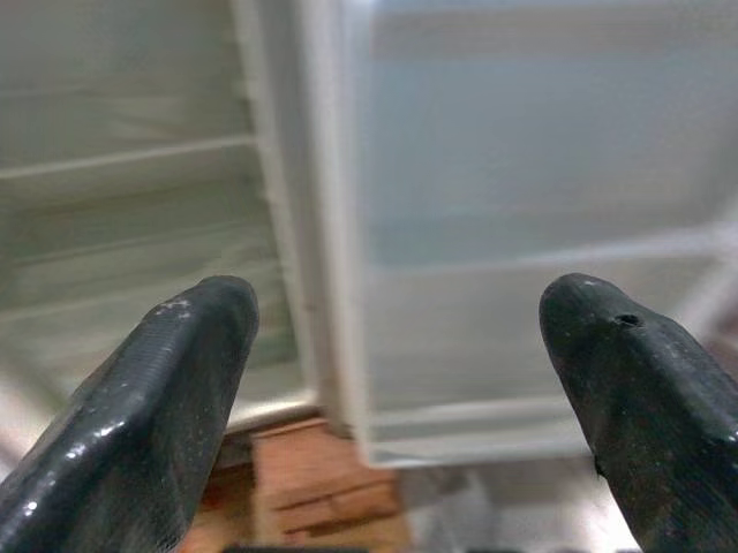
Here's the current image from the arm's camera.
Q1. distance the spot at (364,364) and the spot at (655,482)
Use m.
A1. 0.41

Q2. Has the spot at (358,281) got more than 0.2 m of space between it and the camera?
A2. yes

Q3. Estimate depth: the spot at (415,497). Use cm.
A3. 87

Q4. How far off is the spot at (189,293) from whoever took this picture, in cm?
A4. 8

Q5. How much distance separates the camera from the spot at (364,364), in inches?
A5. 18

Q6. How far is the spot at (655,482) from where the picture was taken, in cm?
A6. 7

